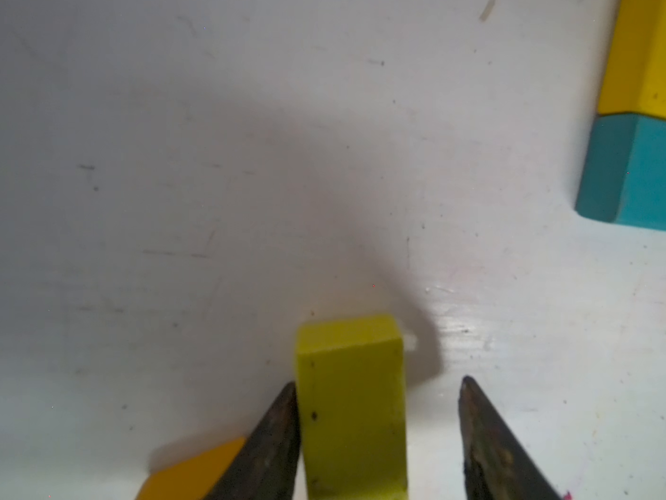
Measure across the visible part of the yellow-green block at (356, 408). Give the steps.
Physical size ≈ 2.7 cm
Endpoints: (299, 411), (404, 407)
Size in pixels = sqrt((404 - 299)^2 + (411 - 407)^2) = 105 px
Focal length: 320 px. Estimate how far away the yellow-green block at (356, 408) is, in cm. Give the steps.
Depth = focal length * physical size / size in pixels = 320 * 2.7 / 105 = 8.2 cm
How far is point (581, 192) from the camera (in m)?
0.10
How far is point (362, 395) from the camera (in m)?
0.08
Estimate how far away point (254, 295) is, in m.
0.09
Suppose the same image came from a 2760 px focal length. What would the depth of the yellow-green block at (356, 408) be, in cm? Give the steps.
Depth = focal length * physical size / size in pixels = 2760 * 2.7 / 105 = 71.0 cm
